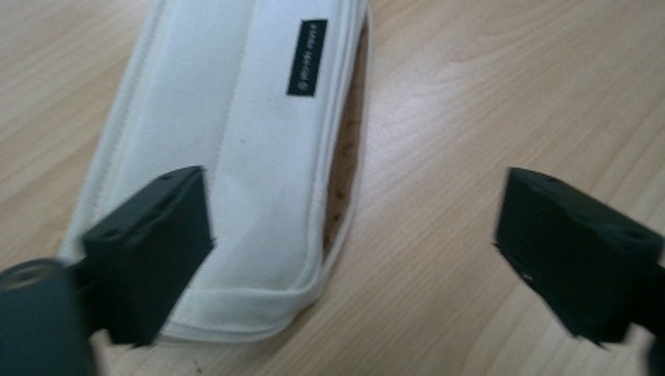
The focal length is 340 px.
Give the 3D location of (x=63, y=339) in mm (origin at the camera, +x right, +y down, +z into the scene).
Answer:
(-40, 23, 51)

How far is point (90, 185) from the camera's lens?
0.573ft

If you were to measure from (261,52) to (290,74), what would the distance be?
0.025 metres

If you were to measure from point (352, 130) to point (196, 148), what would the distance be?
84 mm

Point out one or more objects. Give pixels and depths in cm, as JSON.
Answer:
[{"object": "white pouch", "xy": [236, 157], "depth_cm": 18.1}]

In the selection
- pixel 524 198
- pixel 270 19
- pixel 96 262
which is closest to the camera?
pixel 96 262

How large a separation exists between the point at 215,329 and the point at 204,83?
132 mm

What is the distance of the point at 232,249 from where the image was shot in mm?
166

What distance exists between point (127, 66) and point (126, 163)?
0.061 meters

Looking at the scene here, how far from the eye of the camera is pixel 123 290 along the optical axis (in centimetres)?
6.3

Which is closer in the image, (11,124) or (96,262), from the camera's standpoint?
(96,262)

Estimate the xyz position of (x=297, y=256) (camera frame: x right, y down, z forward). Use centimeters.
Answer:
(-1.7, 3.3, 16.5)

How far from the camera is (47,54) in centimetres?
19.8

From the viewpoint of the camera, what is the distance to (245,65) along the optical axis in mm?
198

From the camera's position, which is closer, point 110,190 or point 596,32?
point 110,190

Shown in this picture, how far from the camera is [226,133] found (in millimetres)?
184

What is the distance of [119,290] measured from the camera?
0.063 meters

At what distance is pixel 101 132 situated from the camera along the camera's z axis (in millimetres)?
184
